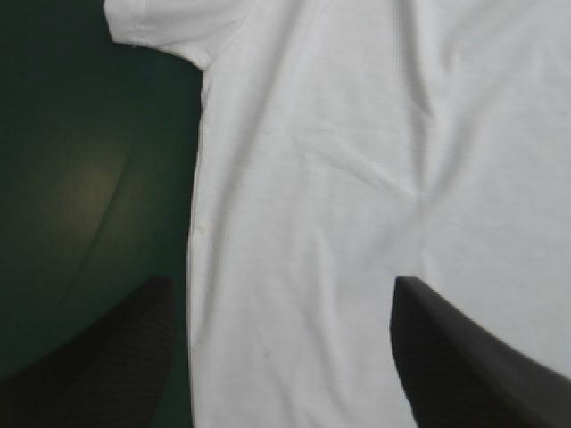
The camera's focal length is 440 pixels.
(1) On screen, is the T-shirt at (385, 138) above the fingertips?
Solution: yes
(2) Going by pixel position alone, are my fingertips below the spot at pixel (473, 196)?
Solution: yes
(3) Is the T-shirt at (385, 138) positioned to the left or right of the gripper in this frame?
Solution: right
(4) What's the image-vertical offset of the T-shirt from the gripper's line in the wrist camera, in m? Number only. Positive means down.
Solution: -0.004
